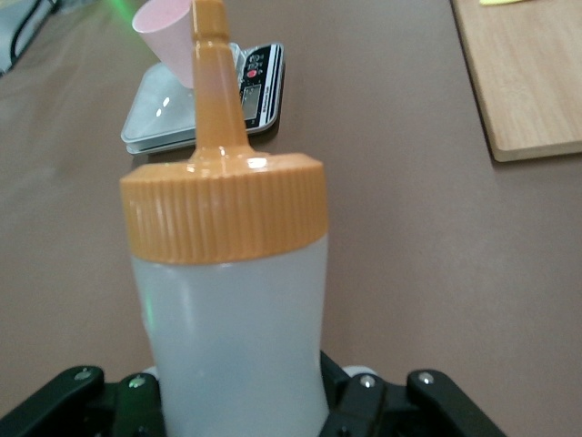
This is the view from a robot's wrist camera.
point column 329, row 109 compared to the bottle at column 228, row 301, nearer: The bottle at column 228, row 301
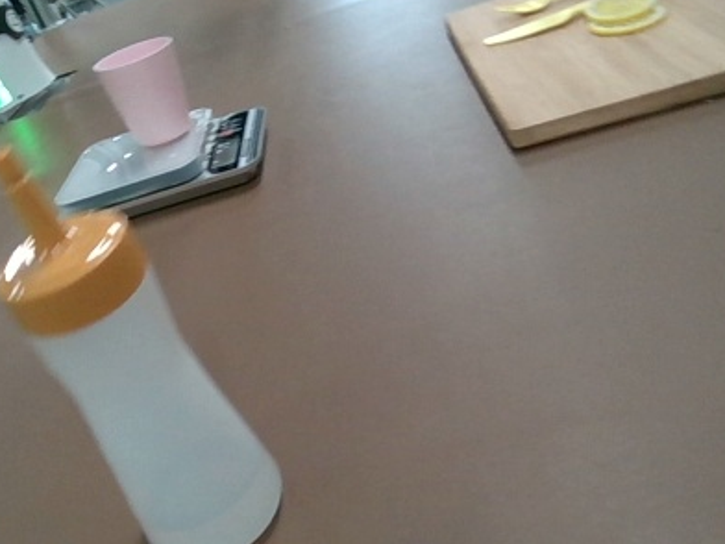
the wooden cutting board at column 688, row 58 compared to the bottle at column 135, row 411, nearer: The bottle
